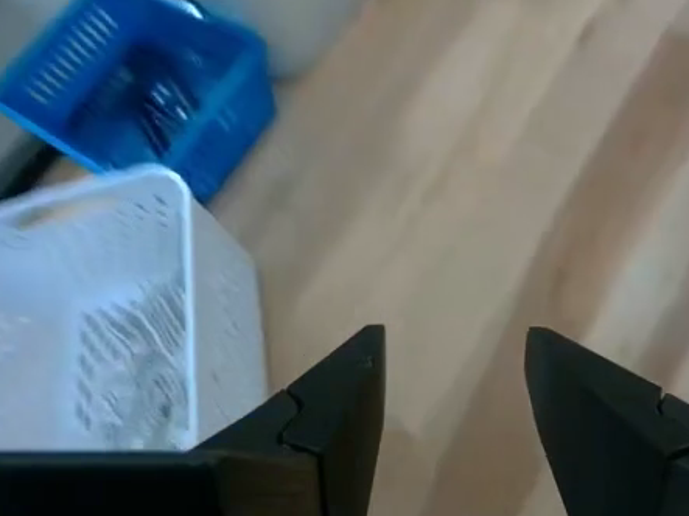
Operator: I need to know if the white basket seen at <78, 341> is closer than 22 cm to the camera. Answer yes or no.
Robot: No.
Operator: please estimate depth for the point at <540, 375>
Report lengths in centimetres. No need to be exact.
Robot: About 9 cm.
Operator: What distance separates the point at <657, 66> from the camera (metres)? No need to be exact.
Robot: About 0.27 m.
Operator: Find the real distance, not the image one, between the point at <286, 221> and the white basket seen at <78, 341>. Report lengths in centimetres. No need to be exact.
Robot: About 14 cm.
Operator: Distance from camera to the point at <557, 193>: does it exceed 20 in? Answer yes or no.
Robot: No.
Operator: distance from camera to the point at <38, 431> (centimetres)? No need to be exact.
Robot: About 29 cm.
